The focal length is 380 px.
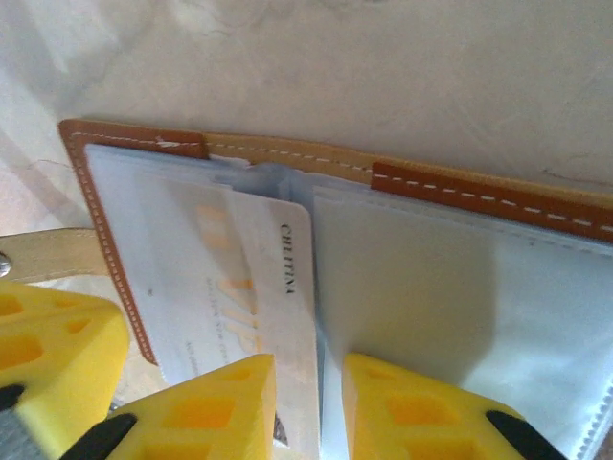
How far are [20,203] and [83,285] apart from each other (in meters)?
0.04

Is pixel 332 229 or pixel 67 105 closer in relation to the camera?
pixel 332 229

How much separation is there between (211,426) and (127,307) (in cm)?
8.6

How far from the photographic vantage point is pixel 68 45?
10.3 cm

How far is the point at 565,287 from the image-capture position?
0.07 m

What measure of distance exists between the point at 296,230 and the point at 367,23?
4.1 cm

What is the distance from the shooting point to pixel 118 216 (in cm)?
11.6

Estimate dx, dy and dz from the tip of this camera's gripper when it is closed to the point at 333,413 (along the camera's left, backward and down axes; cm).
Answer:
(-0.7, -1.2, 1.6)

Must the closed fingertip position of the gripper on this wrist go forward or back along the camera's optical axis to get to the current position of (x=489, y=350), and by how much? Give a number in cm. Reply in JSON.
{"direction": "back", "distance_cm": 1.7}

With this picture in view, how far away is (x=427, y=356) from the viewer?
83 mm

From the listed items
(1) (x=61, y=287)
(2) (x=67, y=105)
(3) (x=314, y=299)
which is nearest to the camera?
(3) (x=314, y=299)

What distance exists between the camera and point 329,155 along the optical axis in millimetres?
78

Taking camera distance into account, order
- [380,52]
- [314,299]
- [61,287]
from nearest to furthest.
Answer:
[380,52] < [314,299] < [61,287]

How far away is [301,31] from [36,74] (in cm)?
9.4

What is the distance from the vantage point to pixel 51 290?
104 mm

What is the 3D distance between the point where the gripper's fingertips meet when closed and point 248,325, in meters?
0.02

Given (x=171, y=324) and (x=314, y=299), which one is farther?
(x=171, y=324)

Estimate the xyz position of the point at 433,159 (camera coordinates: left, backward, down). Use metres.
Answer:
(-0.025, -0.070, -0.013)

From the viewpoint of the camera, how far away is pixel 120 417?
0.06m

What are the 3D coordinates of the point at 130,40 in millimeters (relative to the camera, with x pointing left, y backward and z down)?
(42, -92, -47)

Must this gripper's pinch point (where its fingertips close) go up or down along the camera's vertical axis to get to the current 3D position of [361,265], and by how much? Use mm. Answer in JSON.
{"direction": "up", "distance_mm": 28}

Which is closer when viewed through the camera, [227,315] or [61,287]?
[227,315]

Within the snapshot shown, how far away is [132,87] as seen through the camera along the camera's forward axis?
0.323ft

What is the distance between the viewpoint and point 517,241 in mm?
65

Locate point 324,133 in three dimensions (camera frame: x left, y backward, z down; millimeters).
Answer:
(-5, -78, -20)

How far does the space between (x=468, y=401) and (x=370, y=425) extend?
19 millimetres

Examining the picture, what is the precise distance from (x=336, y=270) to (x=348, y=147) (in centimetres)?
2.7
